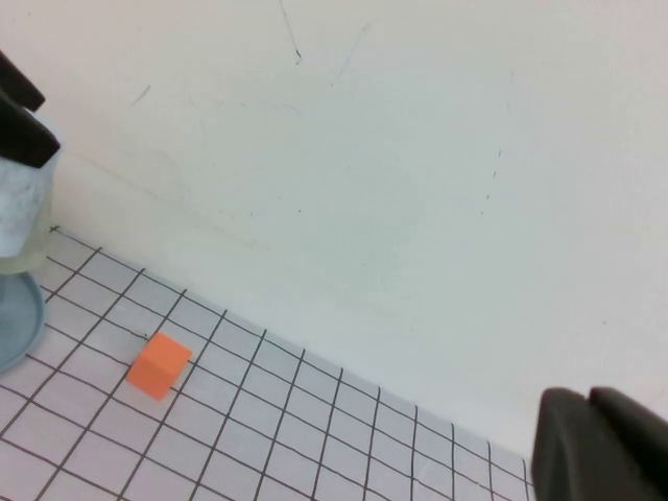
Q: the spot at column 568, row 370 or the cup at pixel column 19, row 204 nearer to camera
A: The cup at pixel column 19, row 204, it seems.
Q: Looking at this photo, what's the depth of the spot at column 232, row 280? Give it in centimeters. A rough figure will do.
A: It's about 56cm away.
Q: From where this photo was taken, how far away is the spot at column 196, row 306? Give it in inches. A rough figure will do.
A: The spot at column 196, row 306 sits about 22in away.
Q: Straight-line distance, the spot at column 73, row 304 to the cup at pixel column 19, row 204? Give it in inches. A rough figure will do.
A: approx 6in
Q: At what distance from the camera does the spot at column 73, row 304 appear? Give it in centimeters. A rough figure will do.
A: Depth: 49cm.
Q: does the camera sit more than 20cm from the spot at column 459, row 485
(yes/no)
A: Yes.
